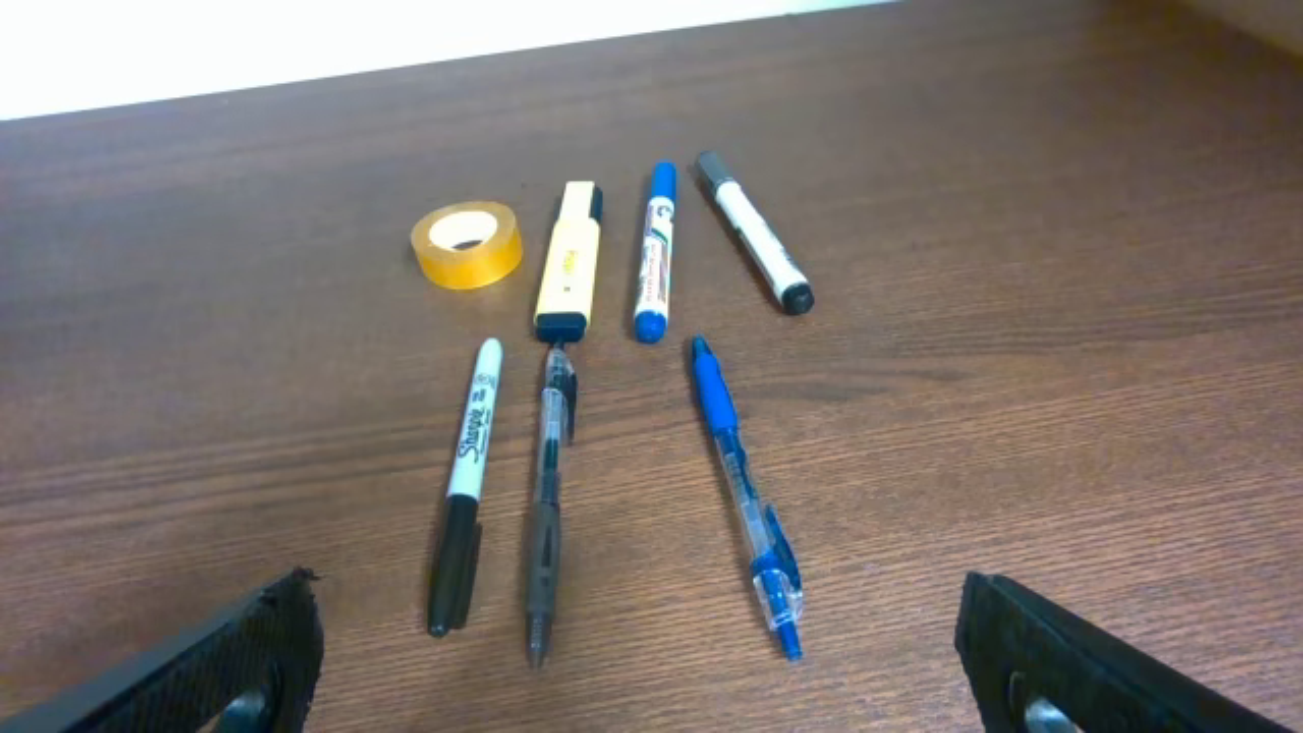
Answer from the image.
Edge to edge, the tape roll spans 5cm.
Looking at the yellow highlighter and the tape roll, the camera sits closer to the yellow highlighter.
